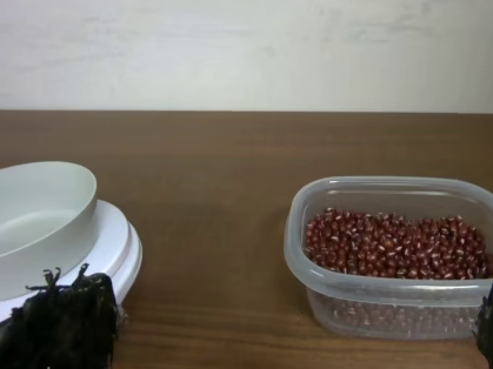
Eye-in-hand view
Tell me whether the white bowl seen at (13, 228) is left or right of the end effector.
Left
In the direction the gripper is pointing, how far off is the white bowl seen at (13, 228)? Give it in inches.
7.3 in
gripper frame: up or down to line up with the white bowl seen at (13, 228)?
Down
